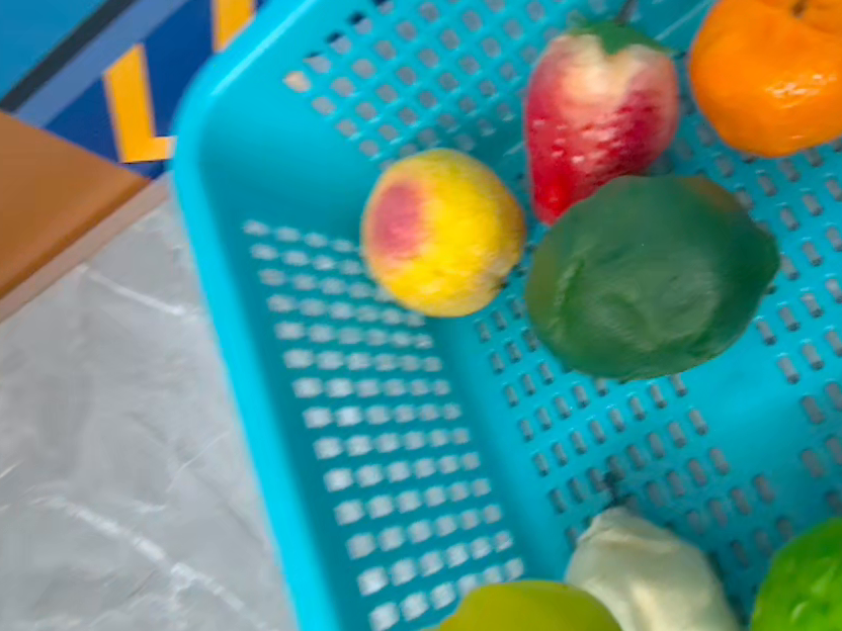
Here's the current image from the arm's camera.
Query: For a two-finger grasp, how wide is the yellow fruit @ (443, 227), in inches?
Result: 2.4
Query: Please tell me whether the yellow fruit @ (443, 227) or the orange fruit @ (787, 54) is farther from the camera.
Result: yellow fruit
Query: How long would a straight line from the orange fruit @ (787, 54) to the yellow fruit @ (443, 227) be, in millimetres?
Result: 129
